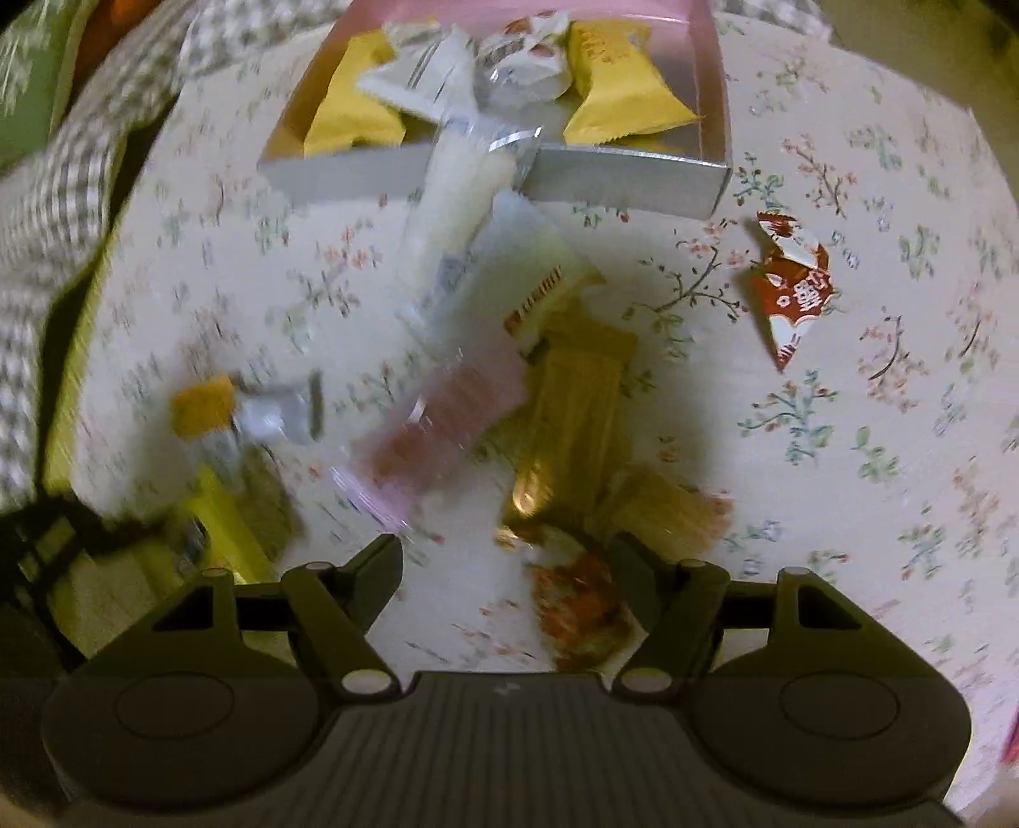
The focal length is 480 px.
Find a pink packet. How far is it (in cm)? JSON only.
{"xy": [476, 386], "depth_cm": 19.5}
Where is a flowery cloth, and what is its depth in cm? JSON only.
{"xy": [868, 463], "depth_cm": 18.6}
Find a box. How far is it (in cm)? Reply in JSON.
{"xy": [677, 174], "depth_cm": 18.2}
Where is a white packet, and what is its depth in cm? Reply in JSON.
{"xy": [430, 76], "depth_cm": 20.1}
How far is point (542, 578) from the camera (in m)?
0.180
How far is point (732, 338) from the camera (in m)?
0.204
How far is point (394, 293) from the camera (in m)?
0.240
